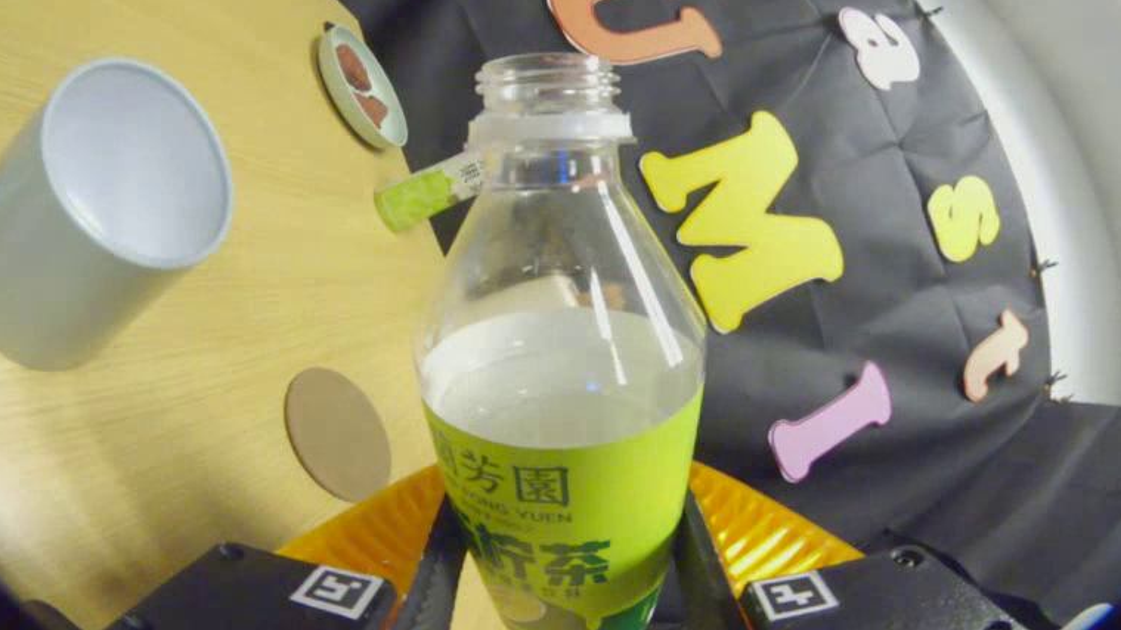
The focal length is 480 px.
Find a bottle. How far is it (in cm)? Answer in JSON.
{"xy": [563, 354], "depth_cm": 8.5}
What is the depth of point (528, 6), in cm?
71.2
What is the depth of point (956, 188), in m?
0.800
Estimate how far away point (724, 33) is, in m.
0.755
